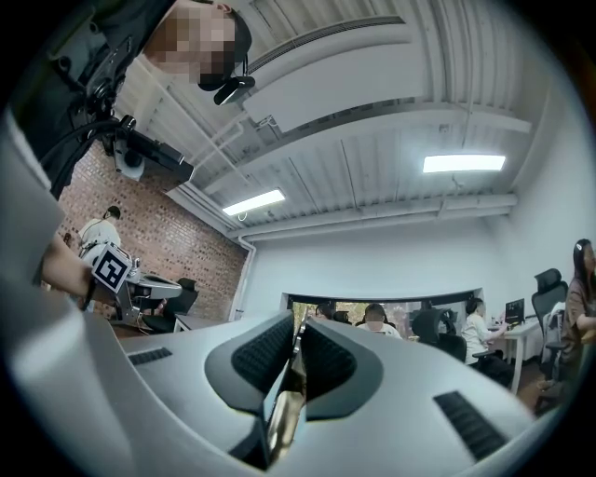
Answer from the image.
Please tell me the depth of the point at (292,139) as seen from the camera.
1.33 m
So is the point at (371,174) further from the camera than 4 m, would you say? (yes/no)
no
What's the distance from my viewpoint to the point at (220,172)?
1.96 m
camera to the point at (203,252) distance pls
2.40 m
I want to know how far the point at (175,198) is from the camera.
1.92 m
